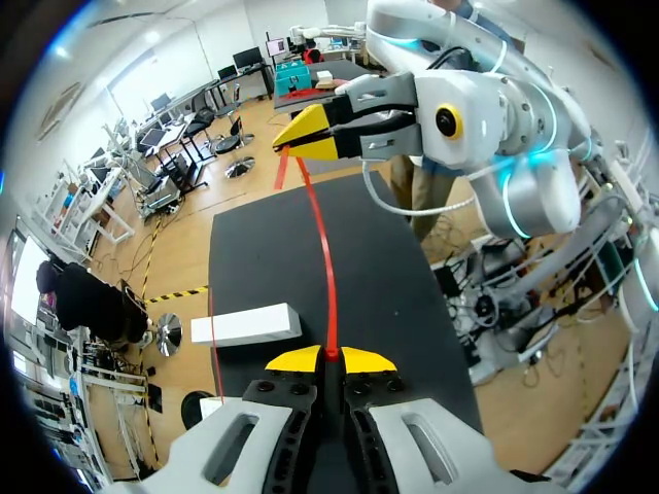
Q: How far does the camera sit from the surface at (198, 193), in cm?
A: It's about 212.3 cm away.
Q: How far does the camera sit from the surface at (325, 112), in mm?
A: 140 mm.
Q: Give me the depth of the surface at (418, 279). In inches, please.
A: It's 22.8 in away.
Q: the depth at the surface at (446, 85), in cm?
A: The camera is 10.1 cm from the surface at (446, 85).
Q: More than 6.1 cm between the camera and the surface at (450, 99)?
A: Yes
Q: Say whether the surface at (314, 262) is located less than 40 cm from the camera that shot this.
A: No
